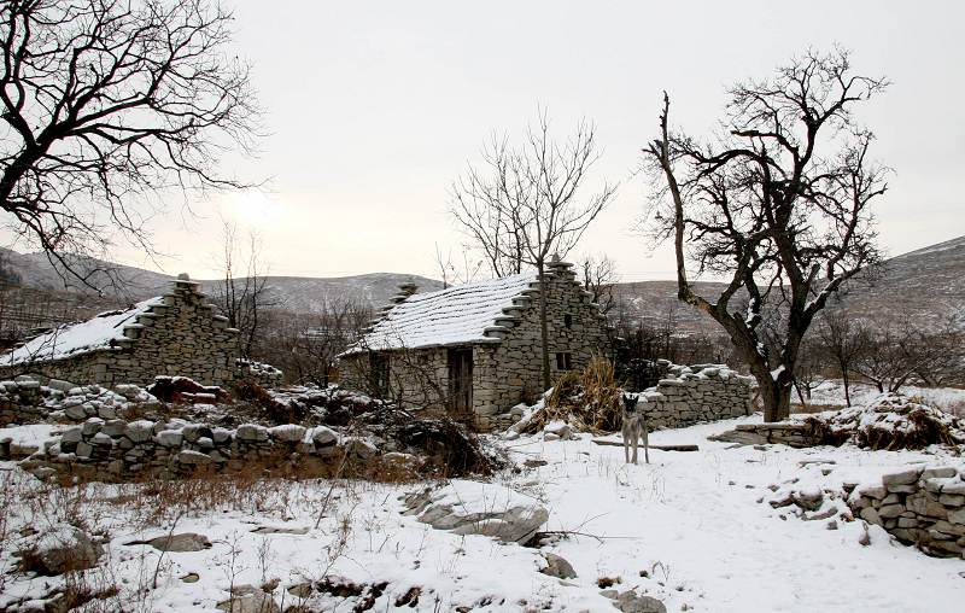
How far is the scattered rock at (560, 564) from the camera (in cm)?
550.0
